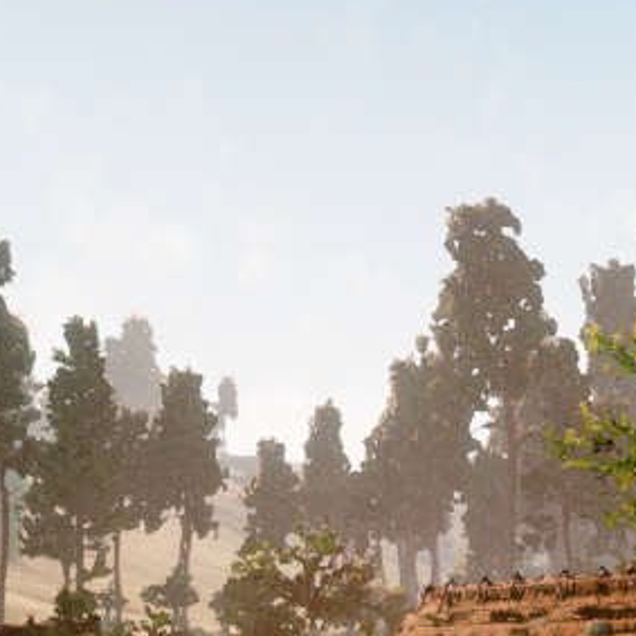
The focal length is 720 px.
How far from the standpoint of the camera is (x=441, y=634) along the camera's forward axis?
28.4 m

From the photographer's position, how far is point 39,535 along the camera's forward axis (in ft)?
257

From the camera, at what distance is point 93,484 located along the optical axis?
75.5 metres

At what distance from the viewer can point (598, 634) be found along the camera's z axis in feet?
74.8

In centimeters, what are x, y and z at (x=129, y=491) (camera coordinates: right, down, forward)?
(-1977, 1943, 8040)

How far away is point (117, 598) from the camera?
76.7 m

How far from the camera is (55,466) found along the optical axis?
2947 inches

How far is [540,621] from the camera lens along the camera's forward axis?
2528 cm

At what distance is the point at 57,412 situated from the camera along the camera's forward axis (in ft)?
260

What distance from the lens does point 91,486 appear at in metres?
76.0
